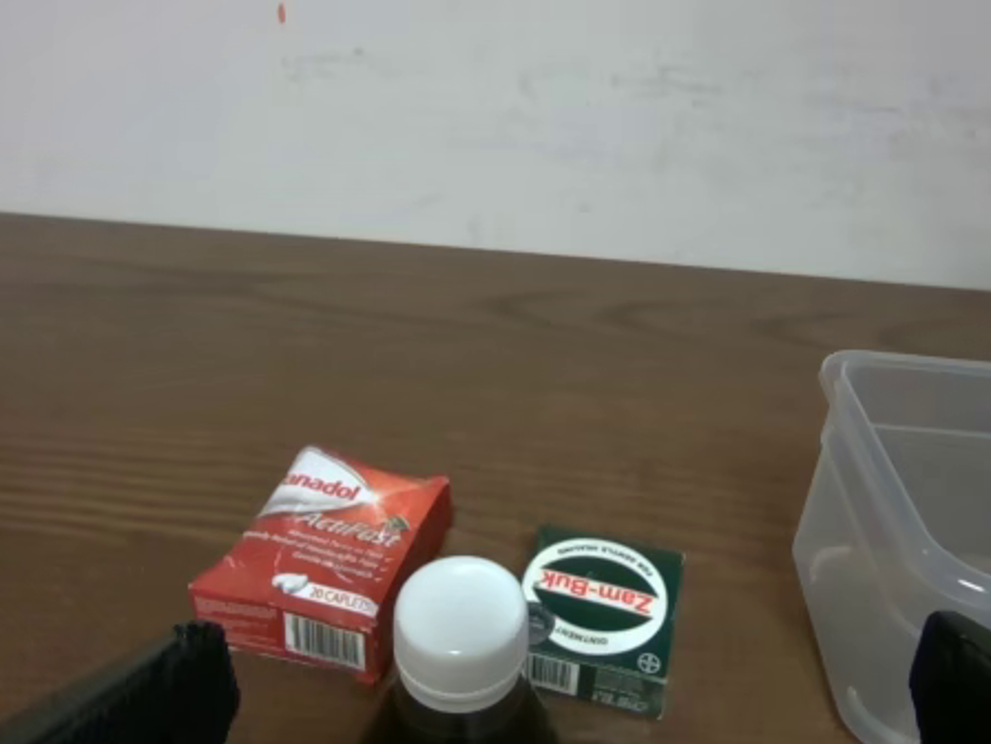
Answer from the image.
You're looking through the wrist camera. How would you move to aim straight at the dark bottle? (Unit: mm) Return JSON. Positive means right and down.

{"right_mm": -21, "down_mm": 69}

To grab the green Zam-Buk box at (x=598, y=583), do I steer left or right? Return JSON.

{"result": "right"}

fingers to the white cap how far
(Unit: mm) Return JSON.

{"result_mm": 68}

